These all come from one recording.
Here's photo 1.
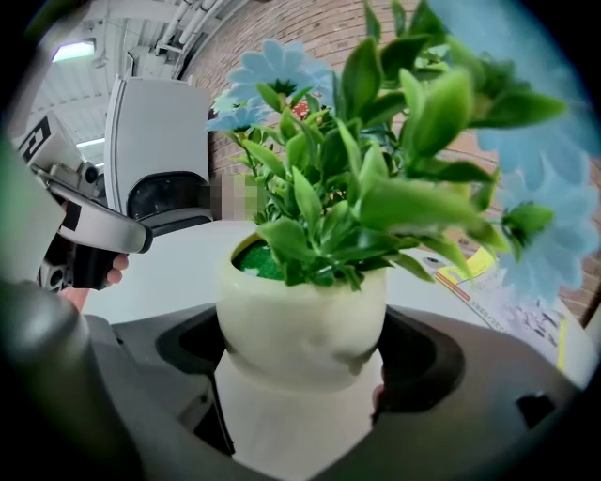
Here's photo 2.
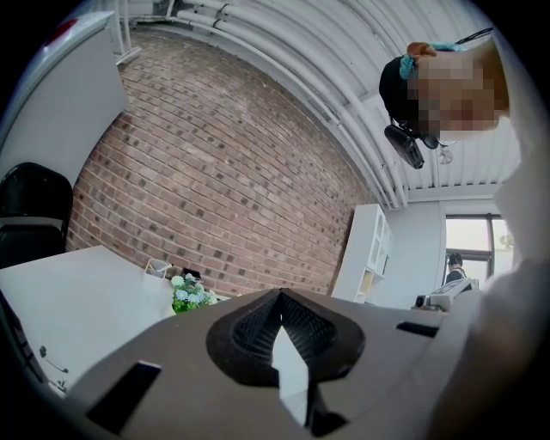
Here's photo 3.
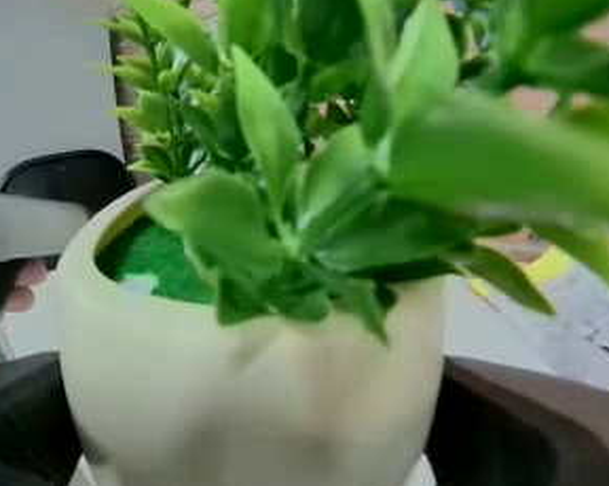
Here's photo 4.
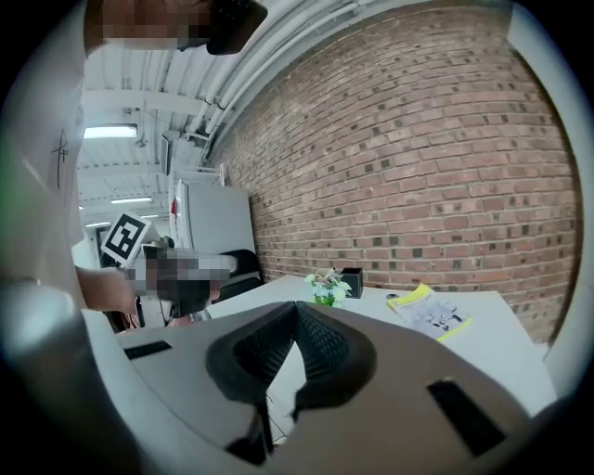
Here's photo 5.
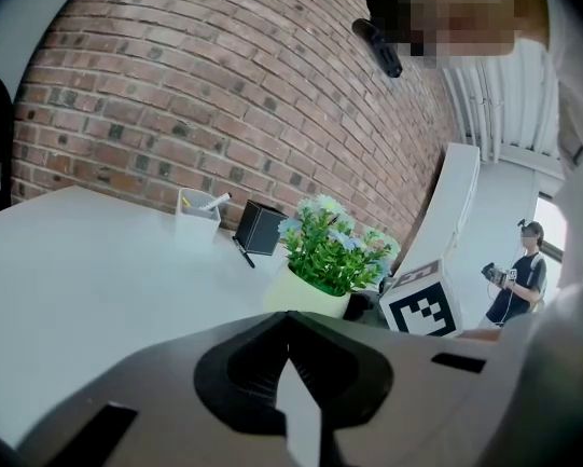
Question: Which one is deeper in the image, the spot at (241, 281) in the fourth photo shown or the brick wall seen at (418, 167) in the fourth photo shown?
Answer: The spot at (241, 281) in the fourth photo shown.

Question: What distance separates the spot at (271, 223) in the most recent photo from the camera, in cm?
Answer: Approx. 36.6cm.

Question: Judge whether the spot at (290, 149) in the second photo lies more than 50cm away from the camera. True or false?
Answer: True.

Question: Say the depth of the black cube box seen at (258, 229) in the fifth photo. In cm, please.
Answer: Approx. 35.5cm.

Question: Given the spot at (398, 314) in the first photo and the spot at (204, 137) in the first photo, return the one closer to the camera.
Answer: The spot at (398, 314) in the first photo.

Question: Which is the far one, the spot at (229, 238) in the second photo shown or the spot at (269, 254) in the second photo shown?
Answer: The spot at (269, 254) in the second photo shown.

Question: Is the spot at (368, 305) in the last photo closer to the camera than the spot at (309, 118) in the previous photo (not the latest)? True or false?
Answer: True.

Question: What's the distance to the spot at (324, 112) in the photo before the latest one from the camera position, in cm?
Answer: Approx. 51.9cm.

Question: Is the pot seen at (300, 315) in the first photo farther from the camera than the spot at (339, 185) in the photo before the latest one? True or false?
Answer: False.

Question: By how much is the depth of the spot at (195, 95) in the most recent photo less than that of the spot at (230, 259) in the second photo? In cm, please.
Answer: 24.3cm.

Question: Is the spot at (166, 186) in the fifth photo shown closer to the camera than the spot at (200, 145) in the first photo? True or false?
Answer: True.

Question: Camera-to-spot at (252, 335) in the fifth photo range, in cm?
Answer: Approx. 6.9cm.

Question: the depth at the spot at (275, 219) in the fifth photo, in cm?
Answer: Approx. 36.7cm.

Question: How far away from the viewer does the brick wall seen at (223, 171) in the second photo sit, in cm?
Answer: Approx. 45.9cm.

